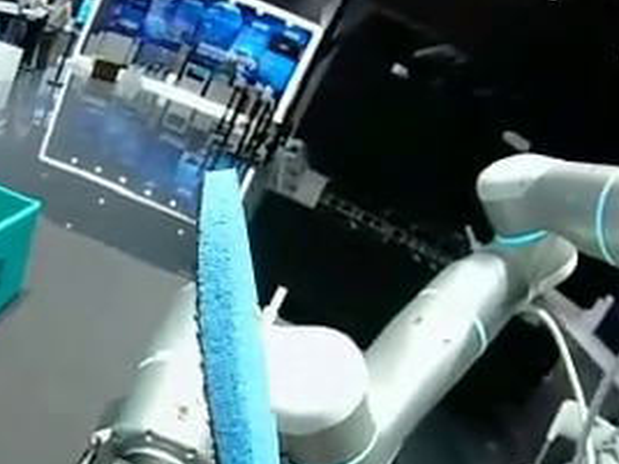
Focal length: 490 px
Question: If I drew a straight line from the surface at (456,86) to the surface at (322,109), how long would it be?
[a] 1.9 m
[b] 1.1 m
[c] 0.7 m
[d] 3.3 m
Answer: c

Question: Of the two, the surface at (456,86) and the surface at (142,121), which is closest to the camera?
[a] the surface at (142,121)
[b] the surface at (456,86)
Answer: b

Question: Calculate the distance from the surface at (135,17) to the surface at (142,121).
[a] 3.7 m
[b] 1.8 m
Answer: b

Question: Depth order question: does the surface at (486,375) come after the surface at (12,51) going away from the camera?
[a] No
[b] Yes
Answer: a

Question: What is the depth value of the surface at (105,141)?
[a] 4.2 m
[b] 7.0 m
Answer: a

